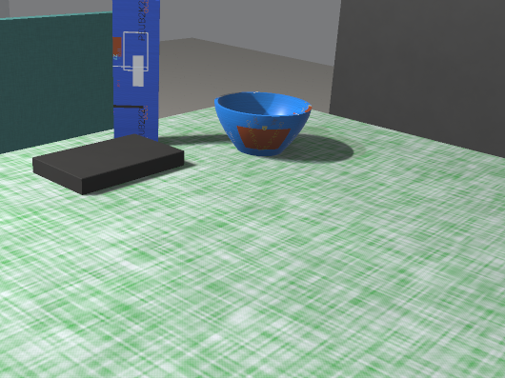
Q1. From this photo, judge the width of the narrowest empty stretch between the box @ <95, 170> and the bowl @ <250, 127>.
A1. approximately 7.6 centimetres

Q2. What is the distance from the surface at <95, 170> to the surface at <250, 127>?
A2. approximately 21.6 centimetres

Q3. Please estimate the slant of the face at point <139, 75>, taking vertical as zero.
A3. approximately 0°

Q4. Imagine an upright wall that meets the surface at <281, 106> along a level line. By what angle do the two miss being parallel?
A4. approximately 20°

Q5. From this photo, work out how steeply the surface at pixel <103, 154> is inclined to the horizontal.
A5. approximately 0°

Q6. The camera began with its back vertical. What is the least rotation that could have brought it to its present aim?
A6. approximately 21°

